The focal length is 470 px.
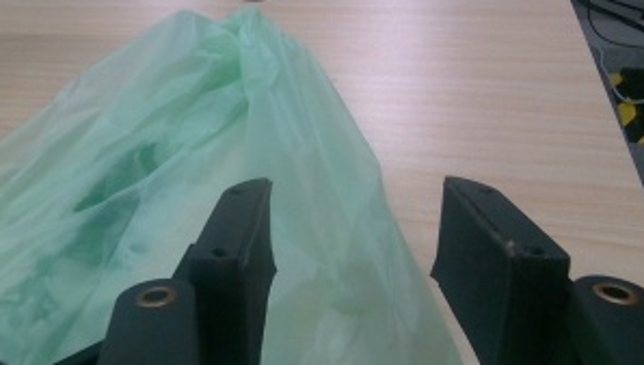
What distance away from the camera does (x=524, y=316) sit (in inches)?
2.89

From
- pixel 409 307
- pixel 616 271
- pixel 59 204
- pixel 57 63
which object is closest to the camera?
pixel 409 307

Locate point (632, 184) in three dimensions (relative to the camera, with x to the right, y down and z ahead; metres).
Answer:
(0.141, 0.001, 0.216)

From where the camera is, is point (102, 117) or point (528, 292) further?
point (102, 117)

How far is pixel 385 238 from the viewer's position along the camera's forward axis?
17.9 cm

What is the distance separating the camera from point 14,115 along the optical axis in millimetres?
300

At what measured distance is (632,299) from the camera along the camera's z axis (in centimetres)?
6.6

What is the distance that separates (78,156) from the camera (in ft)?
0.78

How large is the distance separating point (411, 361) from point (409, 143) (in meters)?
0.13

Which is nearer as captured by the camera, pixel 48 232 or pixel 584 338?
pixel 584 338

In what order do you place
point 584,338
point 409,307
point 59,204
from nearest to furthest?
point 584,338 → point 409,307 → point 59,204

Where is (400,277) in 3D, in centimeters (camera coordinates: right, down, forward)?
(2.7, 3.3, 16.5)

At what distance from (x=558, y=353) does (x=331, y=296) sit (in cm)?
10.9

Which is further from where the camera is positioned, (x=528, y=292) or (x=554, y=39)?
(x=554, y=39)

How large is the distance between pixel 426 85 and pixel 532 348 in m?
0.23

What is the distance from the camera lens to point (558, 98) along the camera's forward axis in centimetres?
26.7

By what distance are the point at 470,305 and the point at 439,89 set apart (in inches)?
8.45

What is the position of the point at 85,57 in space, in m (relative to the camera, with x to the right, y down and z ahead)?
(-0.180, -0.096, 0.352)

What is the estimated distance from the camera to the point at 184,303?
0.07 meters

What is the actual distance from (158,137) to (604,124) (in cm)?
23.3

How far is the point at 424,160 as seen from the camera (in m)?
0.24

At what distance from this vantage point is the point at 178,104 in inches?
9.98

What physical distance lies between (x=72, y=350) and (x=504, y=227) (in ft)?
0.51
